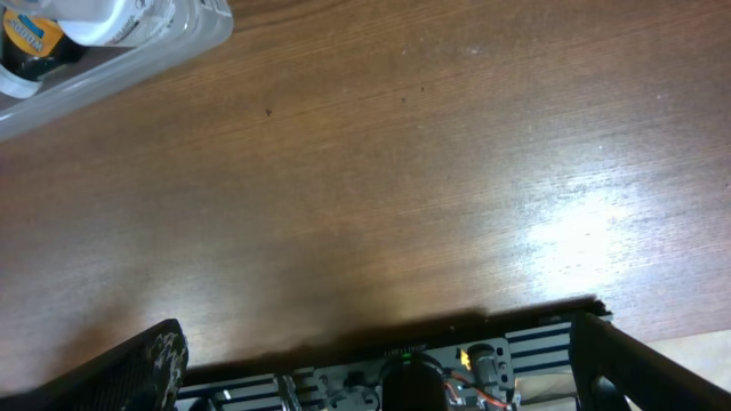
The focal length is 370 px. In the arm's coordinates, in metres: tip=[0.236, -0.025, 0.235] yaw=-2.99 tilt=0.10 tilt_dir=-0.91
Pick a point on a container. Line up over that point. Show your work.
Container: at (112, 67)
Spot straight below the gripper: (377, 151)
Error right in the image ≈ -0.226 m
Error up in the image ≈ 0.069 m
Image right, in the arm's axes = (cos(yaw), sin(yaw)) = (cos(-2.99), sin(-2.99)) = (-0.989, -0.151)
Image up, in the arm's axes = (-sin(yaw), cos(yaw)) = (0.151, -0.989)
Move = error right * image right + error up * image up = -0.226 * (-0.989, -0.151) + 0.069 * (0.151, -0.989) = (0.234, -0.034) m
Goal = tip + move = (0.236, -0.025) + (0.234, -0.034) = (0.470, -0.059) m
Length of the move = sqrt(0.234^2 + (-0.034)^2) = 0.236 m
Lined up before the move (within 0.02 m)? 0.236 >= 0.02, so no
